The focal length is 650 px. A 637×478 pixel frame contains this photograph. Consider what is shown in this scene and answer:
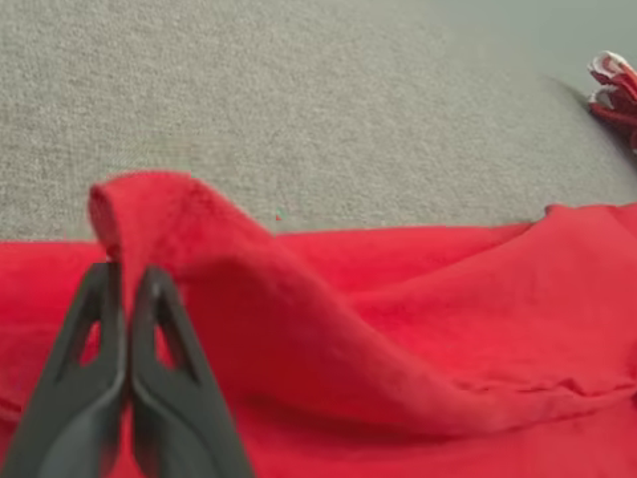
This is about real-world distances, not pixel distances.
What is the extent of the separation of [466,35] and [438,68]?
0.093 metres

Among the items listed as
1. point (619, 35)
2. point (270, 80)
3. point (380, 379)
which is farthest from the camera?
point (619, 35)

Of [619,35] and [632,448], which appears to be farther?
[619,35]

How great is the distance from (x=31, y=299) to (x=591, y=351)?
0.206m

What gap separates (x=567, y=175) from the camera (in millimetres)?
402

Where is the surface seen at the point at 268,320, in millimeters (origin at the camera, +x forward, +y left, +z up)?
(135, 10, -16)

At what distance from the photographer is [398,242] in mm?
229

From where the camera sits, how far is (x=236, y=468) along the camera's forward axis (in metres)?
0.068

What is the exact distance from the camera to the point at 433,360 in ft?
0.679

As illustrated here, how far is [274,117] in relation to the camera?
241 mm

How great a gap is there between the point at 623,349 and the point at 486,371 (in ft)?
0.270

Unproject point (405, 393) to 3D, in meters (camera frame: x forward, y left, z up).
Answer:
(0.168, -0.020, -0.037)

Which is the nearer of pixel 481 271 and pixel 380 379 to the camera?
pixel 380 379

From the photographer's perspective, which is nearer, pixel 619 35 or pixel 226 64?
pixel 226 64

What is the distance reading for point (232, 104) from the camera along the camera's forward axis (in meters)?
0.229

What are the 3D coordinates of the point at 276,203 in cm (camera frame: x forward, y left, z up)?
(21.3, 1.3, 1.1)

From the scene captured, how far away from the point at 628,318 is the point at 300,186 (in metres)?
0.144

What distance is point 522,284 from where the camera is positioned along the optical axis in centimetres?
25.7

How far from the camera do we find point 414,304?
0.213 metres

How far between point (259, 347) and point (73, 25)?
124 mm

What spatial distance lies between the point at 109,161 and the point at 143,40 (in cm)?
6.3

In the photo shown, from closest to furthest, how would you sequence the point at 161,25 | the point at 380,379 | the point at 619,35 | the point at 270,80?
the point at 380,379 → the point at 161,25 → the point at 270,80 → the point at 619,35

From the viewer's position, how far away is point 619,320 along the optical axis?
0.940 feet
